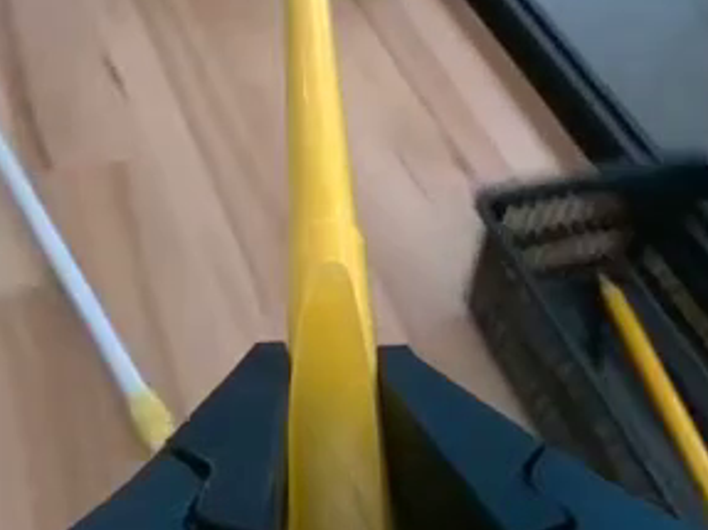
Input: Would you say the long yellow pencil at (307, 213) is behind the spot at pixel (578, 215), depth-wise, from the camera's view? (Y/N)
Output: N
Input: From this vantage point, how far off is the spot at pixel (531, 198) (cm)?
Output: 28.8 centimeters, roughly.
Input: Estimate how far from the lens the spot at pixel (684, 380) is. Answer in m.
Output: Estimated at 0.325 meters.
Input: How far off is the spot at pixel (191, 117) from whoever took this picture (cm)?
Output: 33.6 centimeters from the camera.
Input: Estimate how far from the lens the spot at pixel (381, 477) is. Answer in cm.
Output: Depth: 8.7 centimeters.
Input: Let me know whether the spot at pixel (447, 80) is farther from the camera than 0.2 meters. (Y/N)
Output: Y
